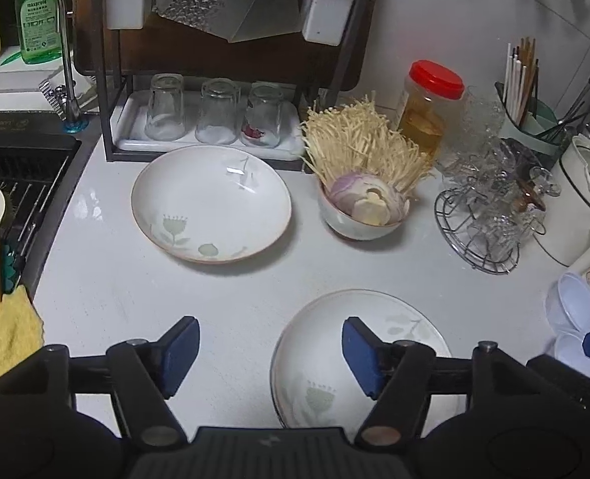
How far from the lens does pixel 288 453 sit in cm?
5.5

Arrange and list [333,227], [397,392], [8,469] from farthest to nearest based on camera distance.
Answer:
[333,227] → [397,392] → [8,469]

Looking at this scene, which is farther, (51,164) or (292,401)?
(51,164)

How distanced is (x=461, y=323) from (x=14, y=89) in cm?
82.6

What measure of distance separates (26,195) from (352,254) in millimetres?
505

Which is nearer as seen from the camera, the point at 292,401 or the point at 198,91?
the point at 292,401

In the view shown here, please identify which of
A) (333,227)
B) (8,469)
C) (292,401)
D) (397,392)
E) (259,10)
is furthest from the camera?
(333,227)

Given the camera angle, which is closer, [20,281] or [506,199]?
[20,281]

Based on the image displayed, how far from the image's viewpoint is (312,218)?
0.482 m

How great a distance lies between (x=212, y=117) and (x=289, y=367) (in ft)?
1.169

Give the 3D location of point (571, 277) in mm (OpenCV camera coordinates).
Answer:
(454, 61, 489)

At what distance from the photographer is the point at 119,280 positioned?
1.188 feet

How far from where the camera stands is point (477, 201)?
0.486m

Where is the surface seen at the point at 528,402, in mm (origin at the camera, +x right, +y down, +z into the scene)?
(50, 34, 63)

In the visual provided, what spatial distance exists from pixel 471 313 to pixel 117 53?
1.884 ft

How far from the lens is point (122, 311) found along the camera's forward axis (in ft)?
1.121

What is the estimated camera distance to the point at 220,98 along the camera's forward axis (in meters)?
0.489

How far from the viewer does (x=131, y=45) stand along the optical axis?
0.423 meters

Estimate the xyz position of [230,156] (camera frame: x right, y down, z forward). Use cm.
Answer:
(-8.3, -10.8, 47.5)

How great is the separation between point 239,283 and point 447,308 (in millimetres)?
259

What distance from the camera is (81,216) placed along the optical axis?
0.398m

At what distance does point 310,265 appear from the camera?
435mm

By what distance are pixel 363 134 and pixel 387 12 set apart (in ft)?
0.792
